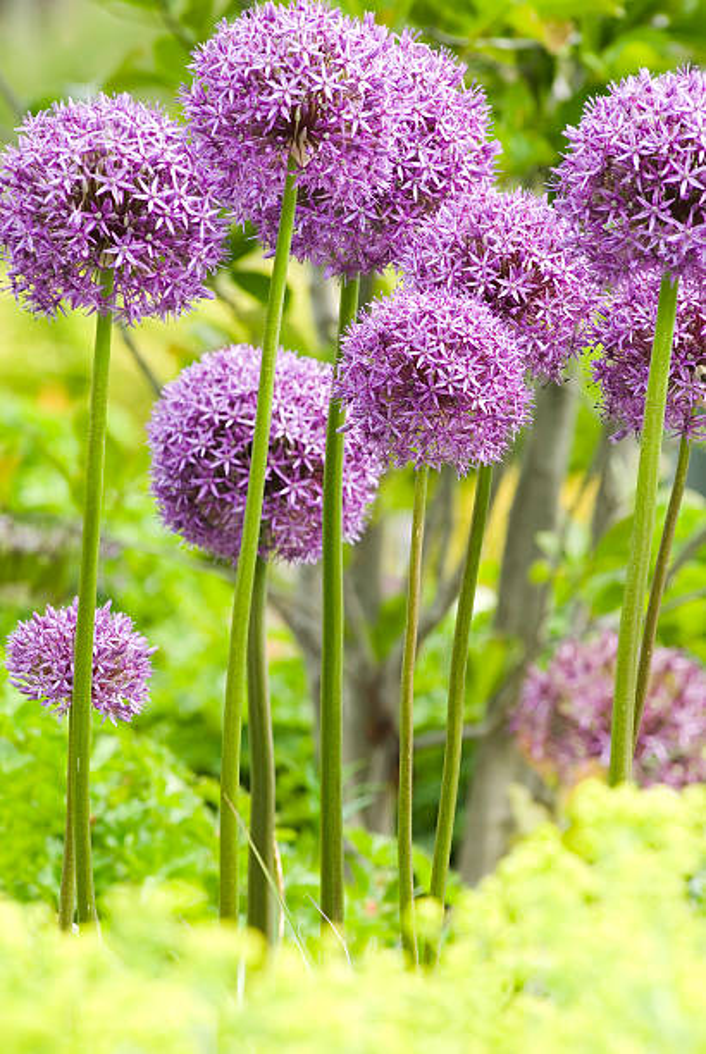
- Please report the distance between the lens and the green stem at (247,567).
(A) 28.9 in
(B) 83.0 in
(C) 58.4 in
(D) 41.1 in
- A
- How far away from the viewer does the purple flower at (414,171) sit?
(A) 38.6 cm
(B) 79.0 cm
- B
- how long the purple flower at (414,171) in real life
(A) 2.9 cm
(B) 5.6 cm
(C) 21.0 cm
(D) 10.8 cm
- D
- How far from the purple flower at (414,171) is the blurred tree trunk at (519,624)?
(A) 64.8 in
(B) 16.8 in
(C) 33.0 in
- C
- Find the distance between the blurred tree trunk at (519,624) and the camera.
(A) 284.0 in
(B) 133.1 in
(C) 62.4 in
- C
